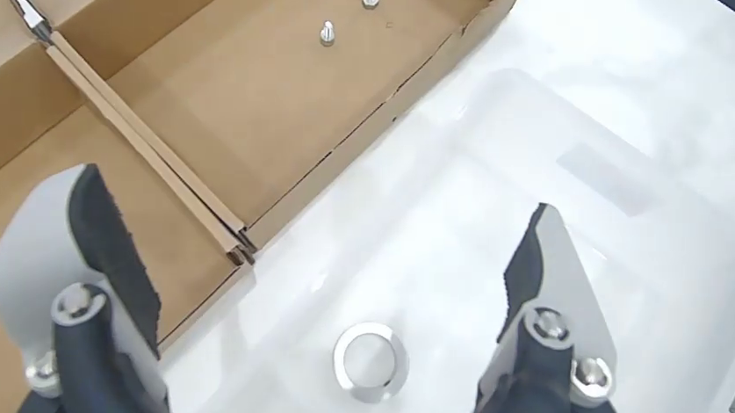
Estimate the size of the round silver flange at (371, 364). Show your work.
Physical size ≈ 5.2 cm
Edges: (371, 322), (371, 402)
Size in the image = 402 - 322 = 80 px
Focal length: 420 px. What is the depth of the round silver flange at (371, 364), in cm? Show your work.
Distance = focal length × physical size / size in the image = 420 × 5.2 / 80 = 27.3 cm
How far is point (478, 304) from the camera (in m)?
0.30
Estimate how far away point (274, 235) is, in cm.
30.8
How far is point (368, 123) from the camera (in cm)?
28.2
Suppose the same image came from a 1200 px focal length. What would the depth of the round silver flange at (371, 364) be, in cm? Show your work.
Distance = focal length × physical size / size in the image = 1200 × 5.2 / 80 = 78.0 cm
